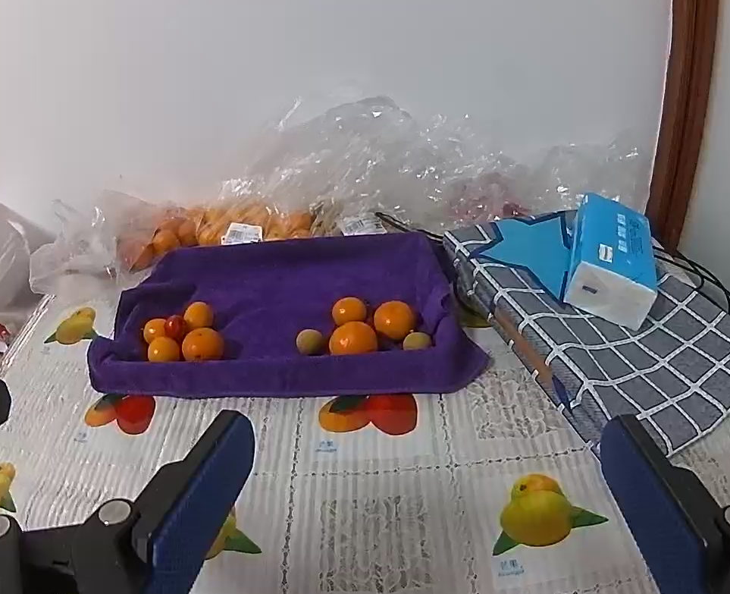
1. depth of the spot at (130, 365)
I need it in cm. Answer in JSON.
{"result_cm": 40.3}
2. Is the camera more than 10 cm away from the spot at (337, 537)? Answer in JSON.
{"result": true}
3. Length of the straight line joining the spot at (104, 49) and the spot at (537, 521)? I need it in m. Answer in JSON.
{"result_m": 0.784}
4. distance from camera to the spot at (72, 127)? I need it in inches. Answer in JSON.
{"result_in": 24.4}
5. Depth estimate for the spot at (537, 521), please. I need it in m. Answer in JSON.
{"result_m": 0.286}
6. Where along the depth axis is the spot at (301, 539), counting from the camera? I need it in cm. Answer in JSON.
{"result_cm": 29.6}
